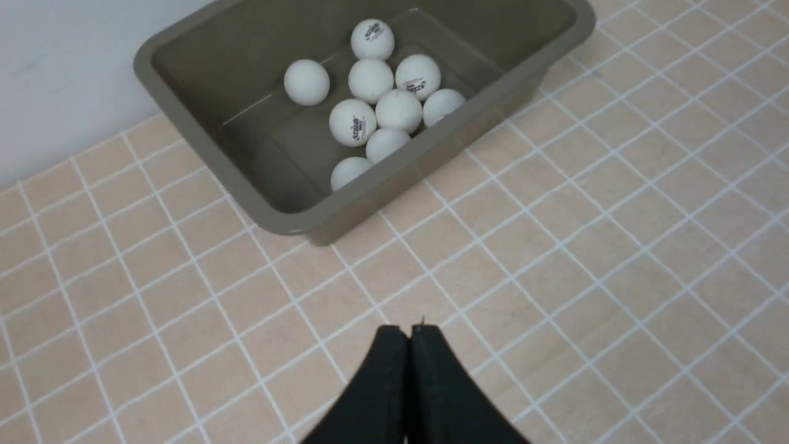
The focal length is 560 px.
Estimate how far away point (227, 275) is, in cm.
43.4
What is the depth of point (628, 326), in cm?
39.1
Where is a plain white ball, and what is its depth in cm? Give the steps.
Position in the image: (398, 108)
Opposite edges: (377, 104), (421, 115)
Apparent size = √((421 - 377)² + (115 - 104)²) = 45 px
True size ≈ 3.9 cm
Distance = focal length × true size / apparent size = 560 × 3.9 / 45 = 48.5 cm
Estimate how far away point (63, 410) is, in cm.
38.7
